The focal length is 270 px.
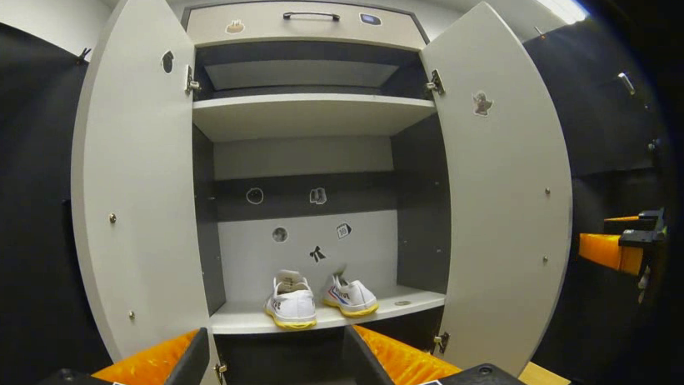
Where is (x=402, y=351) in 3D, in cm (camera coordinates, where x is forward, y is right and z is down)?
(10.7, 3.5, 8.5)

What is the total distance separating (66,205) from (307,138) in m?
0.83

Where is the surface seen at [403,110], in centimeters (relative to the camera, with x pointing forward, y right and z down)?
(51.7, 13.3, -19.0)

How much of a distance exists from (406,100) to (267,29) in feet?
1.00

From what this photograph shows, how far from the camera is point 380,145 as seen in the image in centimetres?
73.1

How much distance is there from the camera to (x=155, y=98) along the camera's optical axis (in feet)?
0.76

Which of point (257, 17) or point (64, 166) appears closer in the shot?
point (257, 17)

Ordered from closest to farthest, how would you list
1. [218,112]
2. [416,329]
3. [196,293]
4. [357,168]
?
[196,293] < [218,112] < [416,329] < [357,168]

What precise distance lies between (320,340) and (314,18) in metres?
0.86

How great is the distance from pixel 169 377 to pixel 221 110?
46.1 centimetres

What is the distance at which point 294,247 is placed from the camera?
2.130 feet

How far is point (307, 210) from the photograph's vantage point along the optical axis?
665 millimetres

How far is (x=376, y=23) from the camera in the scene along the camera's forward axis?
1.528 ft

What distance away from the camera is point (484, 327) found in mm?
346

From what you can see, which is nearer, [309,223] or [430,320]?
[430,320]

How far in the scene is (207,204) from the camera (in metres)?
0.51

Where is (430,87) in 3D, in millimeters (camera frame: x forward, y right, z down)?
(491, 191, -242)

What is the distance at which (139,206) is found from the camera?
198 mm

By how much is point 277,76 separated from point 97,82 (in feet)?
1.78

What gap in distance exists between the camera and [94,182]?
12.8 cm

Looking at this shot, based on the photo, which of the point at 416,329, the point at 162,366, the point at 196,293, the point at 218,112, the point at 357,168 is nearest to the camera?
the point at 162,366

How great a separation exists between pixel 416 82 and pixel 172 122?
1.654 ft
